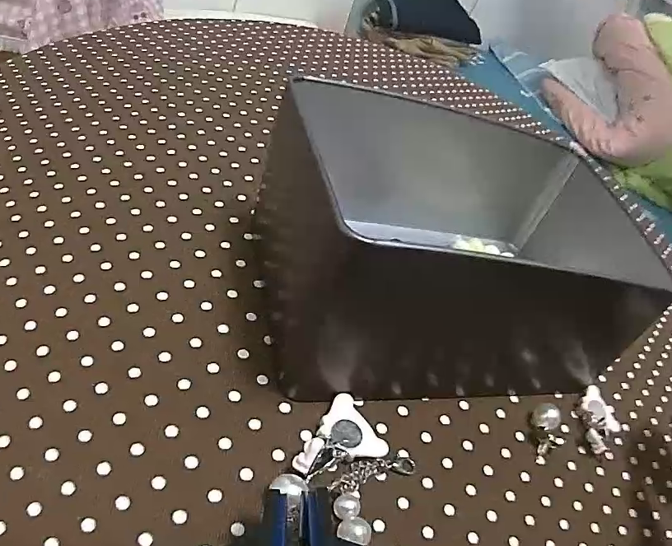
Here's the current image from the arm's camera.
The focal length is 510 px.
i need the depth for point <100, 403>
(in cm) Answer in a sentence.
Seen from the camera, point <100, 403> lies at a depth of 14.1 cm.

